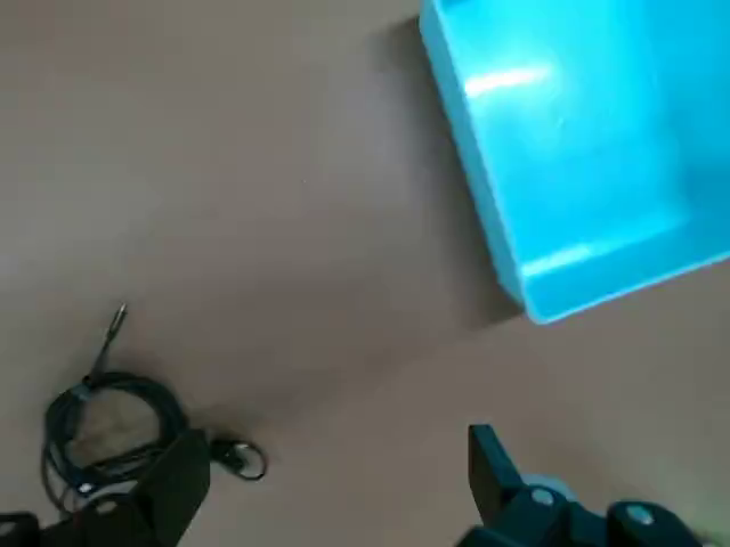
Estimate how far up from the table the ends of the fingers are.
The drop is 32.9cm.
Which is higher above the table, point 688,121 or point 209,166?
Point 688,121 is higher.
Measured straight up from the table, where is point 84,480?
It's 1.6cm up.
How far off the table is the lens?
The camera is at 47.3cm.
